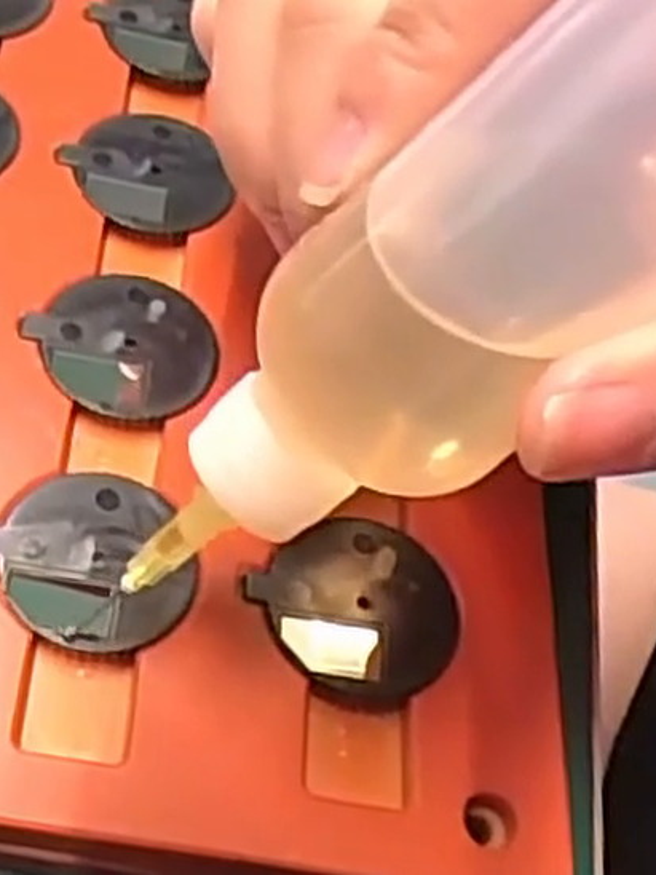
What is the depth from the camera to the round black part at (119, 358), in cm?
20.1
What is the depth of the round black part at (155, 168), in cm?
22.3
